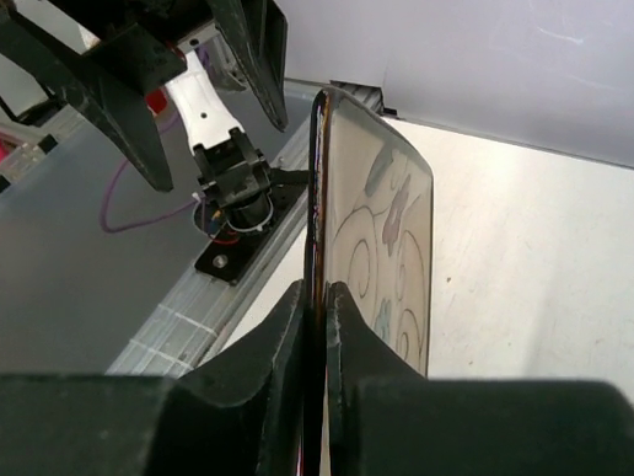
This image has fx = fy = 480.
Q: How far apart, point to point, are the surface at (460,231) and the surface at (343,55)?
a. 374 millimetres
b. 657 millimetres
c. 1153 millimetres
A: a.
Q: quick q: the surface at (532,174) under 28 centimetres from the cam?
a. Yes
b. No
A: b.
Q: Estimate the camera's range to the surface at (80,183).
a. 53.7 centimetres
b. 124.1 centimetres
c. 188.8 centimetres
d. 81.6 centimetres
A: d.
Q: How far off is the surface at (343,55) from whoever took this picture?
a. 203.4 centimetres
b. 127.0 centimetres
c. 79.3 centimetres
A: c.
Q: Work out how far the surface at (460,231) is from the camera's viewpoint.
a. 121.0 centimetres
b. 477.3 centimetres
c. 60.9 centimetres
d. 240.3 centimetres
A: c.
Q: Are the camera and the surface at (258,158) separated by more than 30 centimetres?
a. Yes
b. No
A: a.
